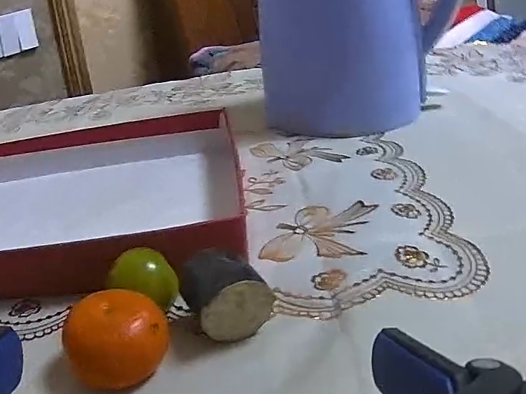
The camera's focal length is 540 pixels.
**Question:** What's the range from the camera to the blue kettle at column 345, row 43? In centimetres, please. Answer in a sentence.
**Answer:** The z-distance from the camera to the blue kettle at column 345, row 43 is 41.7 cm.

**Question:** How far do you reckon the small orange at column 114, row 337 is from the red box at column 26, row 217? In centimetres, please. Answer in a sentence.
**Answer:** A straight line from the small orange at column 114, row 337 to the red box at column 26, row 217 would be 20.5 cm long.

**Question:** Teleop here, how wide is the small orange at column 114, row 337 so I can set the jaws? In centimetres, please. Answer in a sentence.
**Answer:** In reality, the small orange at column 114, row 337 is 4.3 cm wide.

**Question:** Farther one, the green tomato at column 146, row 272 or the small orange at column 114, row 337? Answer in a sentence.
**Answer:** Out of the green tomato at column 146, row 272 and the small orange at column 114, row 337, the one further from the camera is the green tomato.

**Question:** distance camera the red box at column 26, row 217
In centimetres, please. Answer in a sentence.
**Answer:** The distance between the lens and the red box at column 26, row 217 is 38.0 cm.

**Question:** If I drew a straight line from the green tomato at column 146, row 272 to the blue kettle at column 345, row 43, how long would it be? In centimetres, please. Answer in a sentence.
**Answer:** The distance of the green tomato at column 146, row 272 from the blue kettle at column 345, row 43 is about 28.0 cm.

